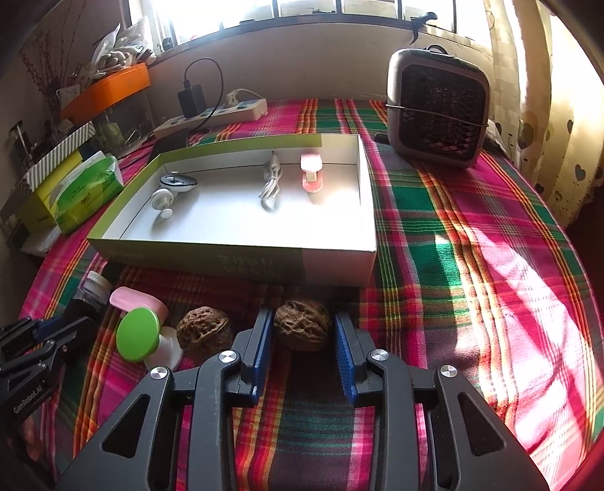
Q1. What's the walnut at (x=302, y=323)'s width? In cm, please. Digits only.
A1. 2.7

Q2. Which is closer: the pink case at (x=124, y=299), the small grey fan heater?
A2. pink case

Q3. The shallow box at (x=319, y=237) or the walnut at (x=302, y=323): which one is nearer the camera?
A3. walnut

